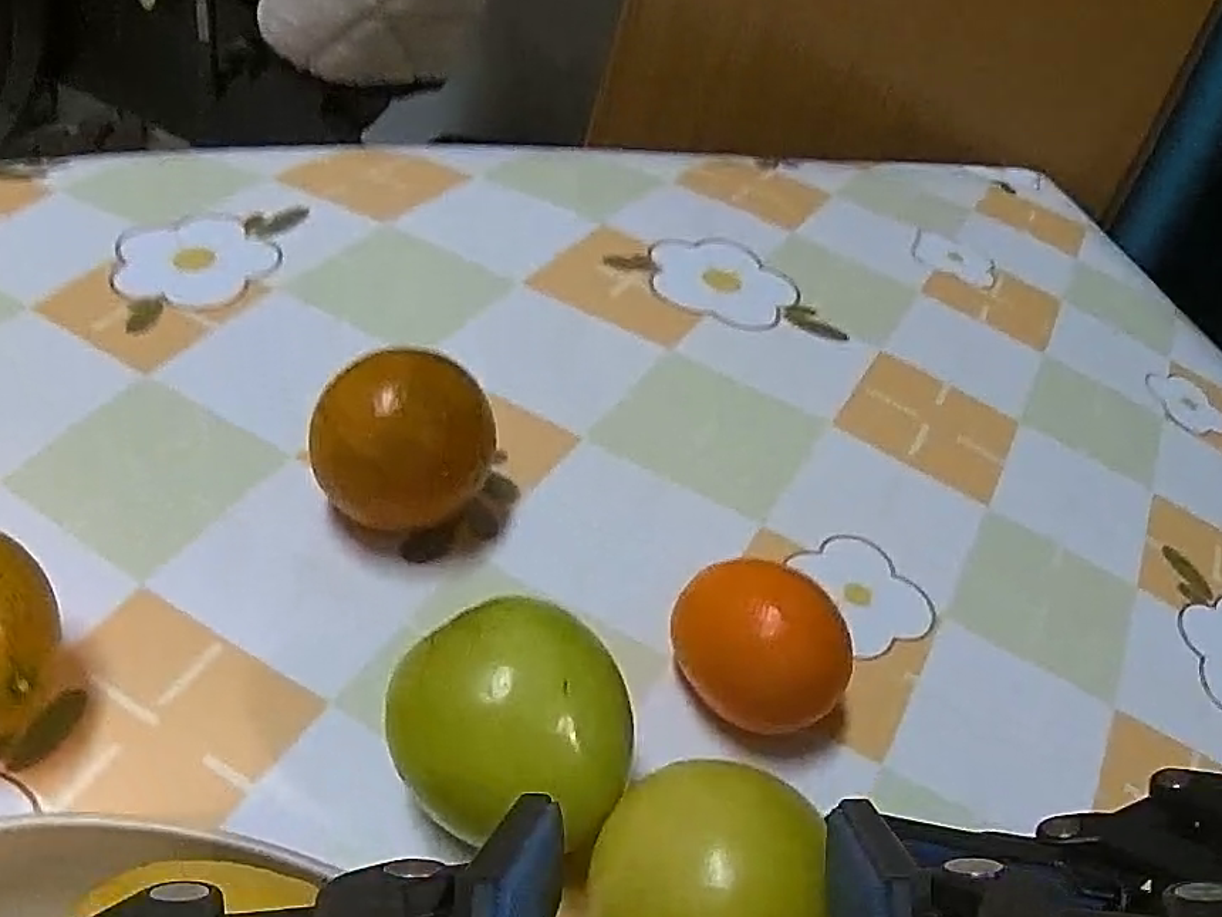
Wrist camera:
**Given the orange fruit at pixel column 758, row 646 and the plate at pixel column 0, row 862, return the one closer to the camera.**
It's the plate.

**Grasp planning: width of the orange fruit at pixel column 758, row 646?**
It's about 3.7 centimeters across.

